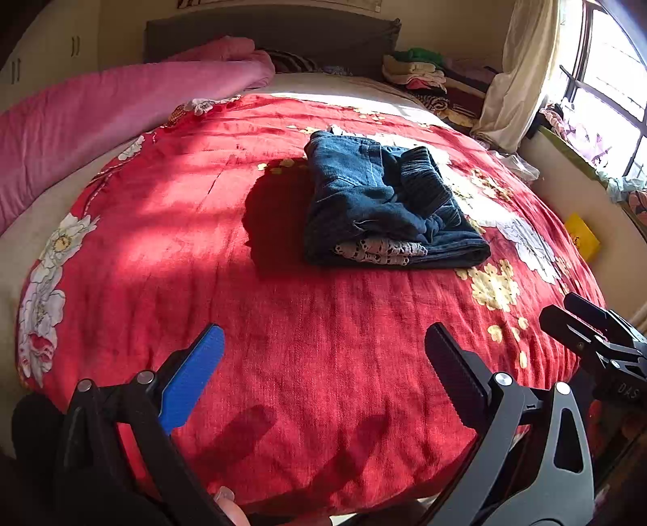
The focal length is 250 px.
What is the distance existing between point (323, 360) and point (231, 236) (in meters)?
0.13

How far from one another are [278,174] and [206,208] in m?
0.10

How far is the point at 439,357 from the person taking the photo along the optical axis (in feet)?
0.30

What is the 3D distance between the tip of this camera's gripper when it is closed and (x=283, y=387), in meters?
0.05

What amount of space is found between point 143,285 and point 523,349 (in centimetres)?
34.4

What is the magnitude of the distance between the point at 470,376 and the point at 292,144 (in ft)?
1.18

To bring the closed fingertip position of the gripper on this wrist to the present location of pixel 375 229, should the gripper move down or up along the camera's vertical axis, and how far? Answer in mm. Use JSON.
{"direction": "up", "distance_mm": 55}

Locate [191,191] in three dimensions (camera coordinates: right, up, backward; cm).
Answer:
(-15.2, 7.7, -25.2)

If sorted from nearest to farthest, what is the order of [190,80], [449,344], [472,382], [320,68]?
[472,382] < [449,344] < [190,80] < [320,68]

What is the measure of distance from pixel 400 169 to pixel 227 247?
0.590 ft

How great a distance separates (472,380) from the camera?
67mm

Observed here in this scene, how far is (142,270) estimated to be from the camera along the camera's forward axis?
6.65 inches

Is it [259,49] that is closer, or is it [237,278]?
[237,278]

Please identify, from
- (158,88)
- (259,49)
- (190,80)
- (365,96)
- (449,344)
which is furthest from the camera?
(259,49)

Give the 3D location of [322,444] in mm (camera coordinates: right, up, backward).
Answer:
(0, -113, -120)

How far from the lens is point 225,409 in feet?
0.41

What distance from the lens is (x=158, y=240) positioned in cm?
19.6

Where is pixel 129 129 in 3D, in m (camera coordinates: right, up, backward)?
(-0.428, 0.285, -0.370)

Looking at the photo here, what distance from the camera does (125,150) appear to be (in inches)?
11.63

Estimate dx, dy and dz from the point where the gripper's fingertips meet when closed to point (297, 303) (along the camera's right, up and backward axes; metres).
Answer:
(-0.018, 0.002, -0.046)

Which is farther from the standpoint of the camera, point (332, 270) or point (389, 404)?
point (332, 270)

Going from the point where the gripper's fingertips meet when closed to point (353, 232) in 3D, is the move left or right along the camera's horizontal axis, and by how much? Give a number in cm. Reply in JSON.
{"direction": "right", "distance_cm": 2.1}

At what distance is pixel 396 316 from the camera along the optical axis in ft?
0.59

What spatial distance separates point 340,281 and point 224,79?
0.77m

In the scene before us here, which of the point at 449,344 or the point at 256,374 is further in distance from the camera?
the point at 256,374

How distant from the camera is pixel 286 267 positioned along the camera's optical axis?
19.6 cm

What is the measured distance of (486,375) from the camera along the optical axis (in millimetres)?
67
